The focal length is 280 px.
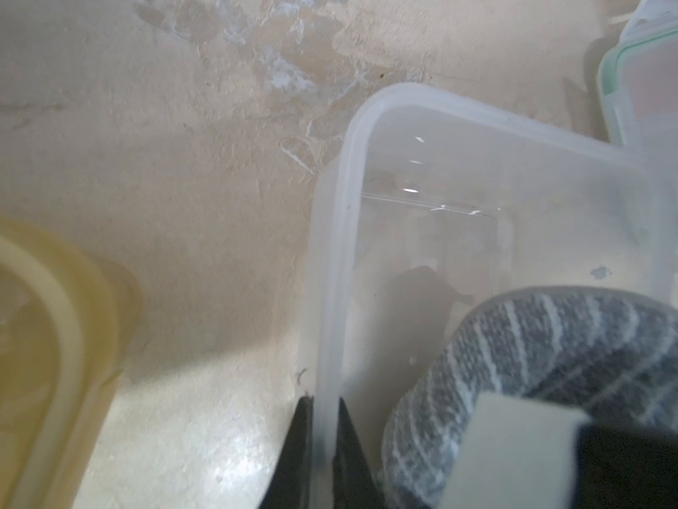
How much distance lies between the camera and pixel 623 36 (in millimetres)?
202

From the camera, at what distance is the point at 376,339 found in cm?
15.3

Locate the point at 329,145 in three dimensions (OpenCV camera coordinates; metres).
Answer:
(-0.006, -0.052, 0.144)

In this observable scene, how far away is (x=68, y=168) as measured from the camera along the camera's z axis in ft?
0.36

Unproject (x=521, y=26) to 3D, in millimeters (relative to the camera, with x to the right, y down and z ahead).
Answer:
(112, -131, 178)

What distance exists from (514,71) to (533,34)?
0.03m

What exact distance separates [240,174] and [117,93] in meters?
0.06

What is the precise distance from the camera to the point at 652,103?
0.21m

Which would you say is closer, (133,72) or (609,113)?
(133,72)

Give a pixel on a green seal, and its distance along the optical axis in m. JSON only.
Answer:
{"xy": [608, 75], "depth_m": 0.198}

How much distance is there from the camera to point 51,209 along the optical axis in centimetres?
10.7

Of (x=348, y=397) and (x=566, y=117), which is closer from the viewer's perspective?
(x=348, y=397)

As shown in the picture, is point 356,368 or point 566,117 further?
point 566,117

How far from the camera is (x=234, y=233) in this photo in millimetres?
130

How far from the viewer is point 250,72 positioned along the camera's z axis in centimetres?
13.1

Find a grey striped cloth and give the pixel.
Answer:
(567, 348)

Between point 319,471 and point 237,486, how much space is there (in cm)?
8.3

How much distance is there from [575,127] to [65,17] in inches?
10.96

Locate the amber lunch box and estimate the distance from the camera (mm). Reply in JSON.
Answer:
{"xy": [22, 335], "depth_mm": 103}

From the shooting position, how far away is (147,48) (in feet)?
0.38

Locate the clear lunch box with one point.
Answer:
(336,264)
